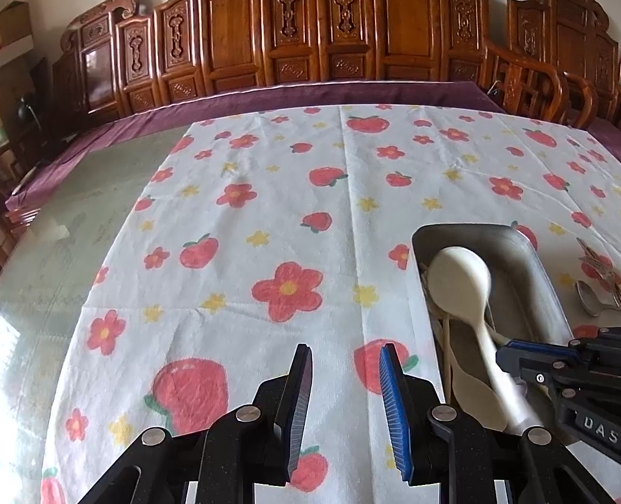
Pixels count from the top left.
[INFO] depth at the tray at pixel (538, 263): 23.0 cm.
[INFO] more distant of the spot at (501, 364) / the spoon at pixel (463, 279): The spoon at pixel (463, 279).
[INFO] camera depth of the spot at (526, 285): 25.0 cm.
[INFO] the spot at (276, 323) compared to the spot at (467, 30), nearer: The spot at (276, 323).
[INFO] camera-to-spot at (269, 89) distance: 109.8 cm.
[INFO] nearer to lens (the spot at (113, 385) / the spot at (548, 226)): The spot at (113, 385).
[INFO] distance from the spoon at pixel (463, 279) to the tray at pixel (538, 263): 7.8 cm.
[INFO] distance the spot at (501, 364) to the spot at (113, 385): 33.0 cm.
